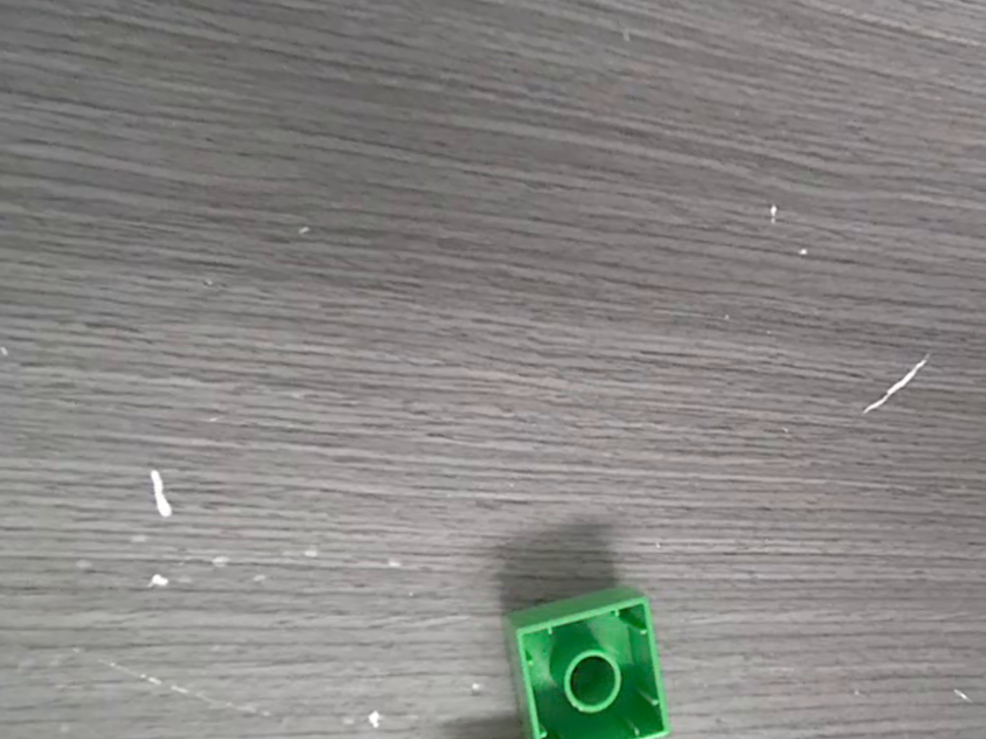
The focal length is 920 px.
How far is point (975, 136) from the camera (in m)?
0.26
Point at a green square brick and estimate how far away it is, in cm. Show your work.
Pixel: (581, 643)
Edges: (523, 691), (658, 664)
Span in pixels = √((658 - 523)² + (691 - 664)²) = 138 px
True span ≈ 3.3 cm
Distance from the camera = focal length · true span / span in pixels = 920 · 3.3 / 138 = 22.0 cm
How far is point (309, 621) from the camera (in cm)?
21.2
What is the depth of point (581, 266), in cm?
22.7
